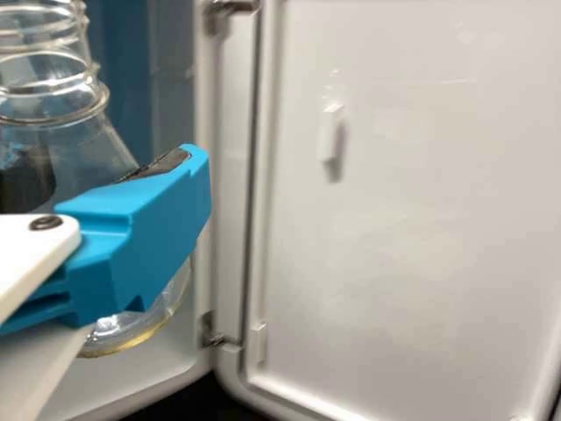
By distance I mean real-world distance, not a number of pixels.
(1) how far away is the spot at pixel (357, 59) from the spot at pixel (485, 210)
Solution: 0.11 meters
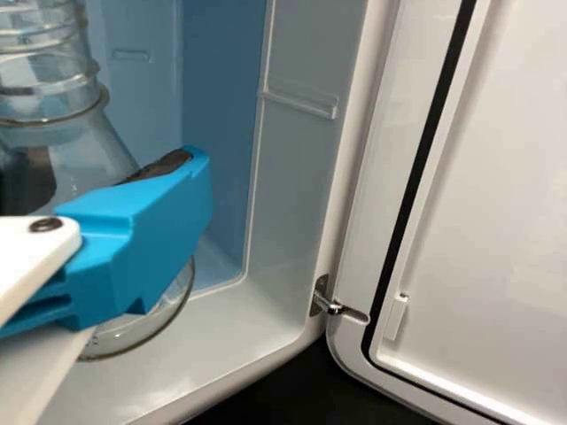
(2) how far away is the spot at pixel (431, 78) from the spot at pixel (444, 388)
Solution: 0.19 meters
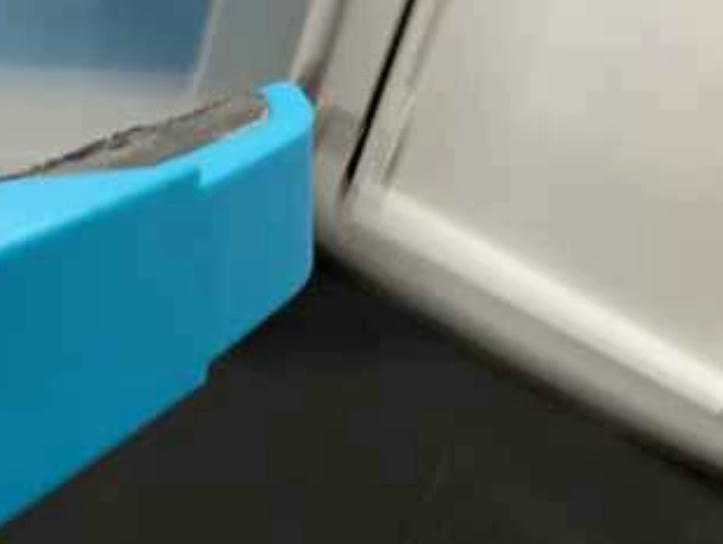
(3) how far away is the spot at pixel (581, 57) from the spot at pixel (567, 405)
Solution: 0.15 meters
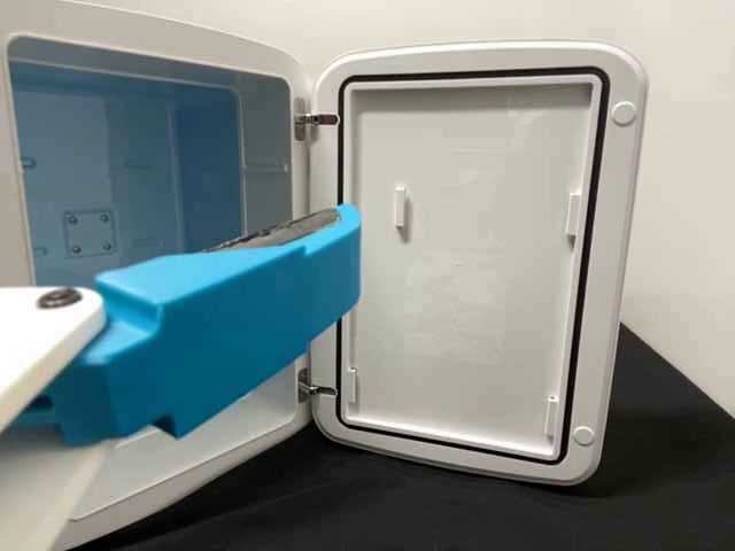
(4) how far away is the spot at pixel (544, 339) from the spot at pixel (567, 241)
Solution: 0.08 meters
